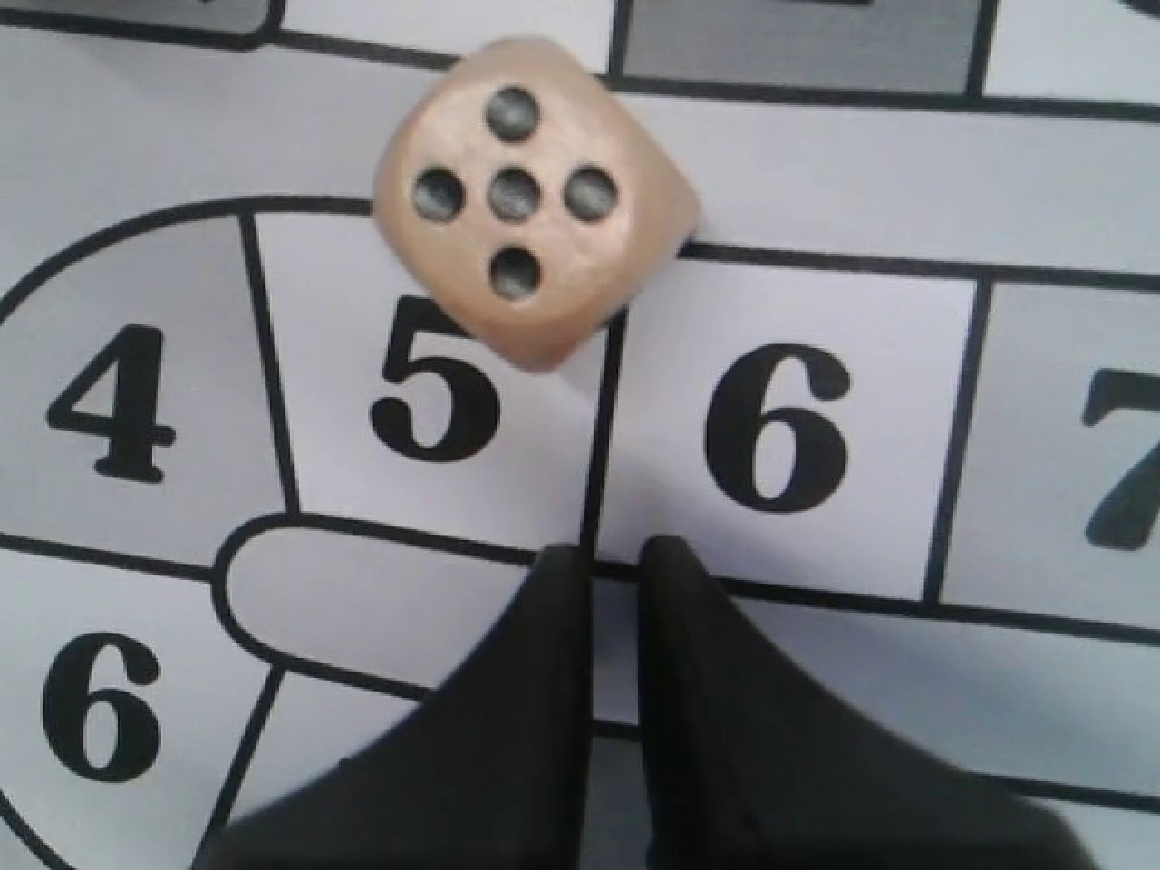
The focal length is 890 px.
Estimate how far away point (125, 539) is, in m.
0.13
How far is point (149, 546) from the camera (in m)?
0.13
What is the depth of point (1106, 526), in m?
0.12
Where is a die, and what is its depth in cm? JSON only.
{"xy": [530, 203], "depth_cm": 9.4}
